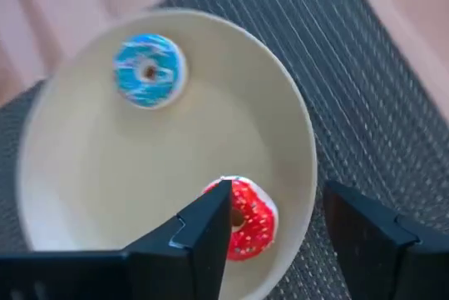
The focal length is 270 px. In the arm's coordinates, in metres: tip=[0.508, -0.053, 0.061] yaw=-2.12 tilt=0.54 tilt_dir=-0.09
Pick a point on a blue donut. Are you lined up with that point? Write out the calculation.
Blue donut: at (149, 70)
Spot straight below the gripper: (297, 192)
Gap right in the picture ≈ -0.094 m
Gap up in the picture ≈ 0.079 m
Picture right, in the arm's axes = (cos(yaw), sin(yaw)) = (cos(-2.12), sin(-2.12)) = (-0.522, -0.853)
Picture up, in the arm's axes = (-sin(yaw), cos(yaw)) = (0.853, -0.522)
Move = gap right · picture right + gap up · picture up = -0.094 · (-0.522, -0.853) + 0.079 · (0.853, -0.522) = (0.116, 0.039) m
Goal = tip + move = (0.508, -0.053) + (0.116, 0.039) = (0.624, -0.014) m
Length of the move = √(0.116² + 0.039²) = 0.122 m
Lined up (within 0.02 m)? 0.122 ≥ 0.02, so no
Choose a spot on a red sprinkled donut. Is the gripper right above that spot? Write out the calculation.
Red sprinkled donut: at (244, 224)
Spot straight below the gripper: (297, 192)
Gap right in the picture ≈ -0.028 m
Gap up in the picture ≈ -0.017 m
Picture right, in the arm's axes = (cos(yaw), sin(yaw)) = (cos(-2.12), sin(-2.12)) = (-0.522, -0.853)
Picture up, in the arm's axes = (-sin(yaw), cos(yaw)) = (0.853, -0.522)
Move = gap right · picture right + gap up · picture up = -0.028 · (-0.522, -0.853) + (-0.017) · (0.853, -0.522) = (0.000, 0.033) m
Goal = tip + move = (0.508, -0.053) + (0.000, 0.033) = (0.508, -0.020) m
Length of the move = √(0.000² + 0.033²) = 0.033 m
Lined up (within 0.02 m)? 0.033 ≥ 0.02, so no
